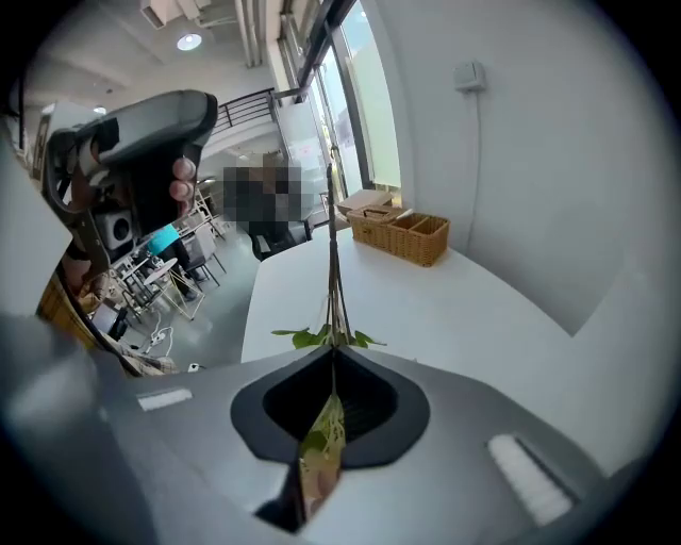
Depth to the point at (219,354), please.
It's roughly 1132 mm from the lens.
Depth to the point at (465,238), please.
It's roughly 510 mm from the lens.
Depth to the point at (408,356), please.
It's roughly 236 mm from the lens.
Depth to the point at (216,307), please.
It's roughly 1639 mm from the lens.
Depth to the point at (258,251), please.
It's roughly 1415 mm from the lens.
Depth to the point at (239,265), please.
It's roughly 2329 mm from the lens.
